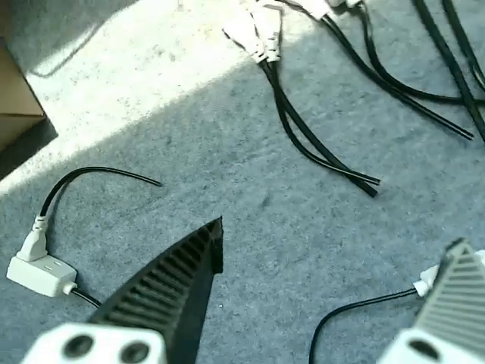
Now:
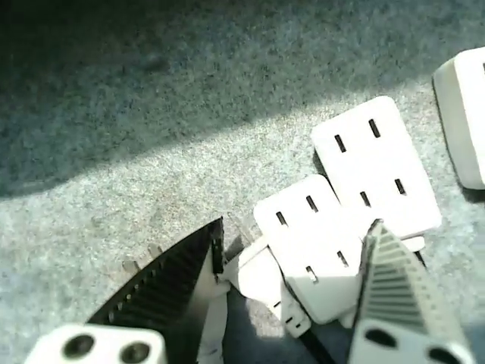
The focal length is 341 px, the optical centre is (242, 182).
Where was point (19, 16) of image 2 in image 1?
out of view
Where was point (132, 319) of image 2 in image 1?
on the gripper
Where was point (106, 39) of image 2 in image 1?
out of view
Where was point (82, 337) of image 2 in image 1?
on the gripper
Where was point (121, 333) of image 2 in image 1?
on the gripper
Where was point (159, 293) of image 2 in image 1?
on the gripper
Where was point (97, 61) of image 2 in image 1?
out of view
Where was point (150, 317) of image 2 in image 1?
on the gripper
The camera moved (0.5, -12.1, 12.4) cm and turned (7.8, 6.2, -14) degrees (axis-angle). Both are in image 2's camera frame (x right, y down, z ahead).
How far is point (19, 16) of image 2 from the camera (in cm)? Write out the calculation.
Match in image 1: out of view, so can't triangulate
Estimated depth ≈ 14.9 cm
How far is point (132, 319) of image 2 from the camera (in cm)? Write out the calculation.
Match in image 1: it moves with the camera, so can't triangulate
Estimated depth ≈ 8.2 cm
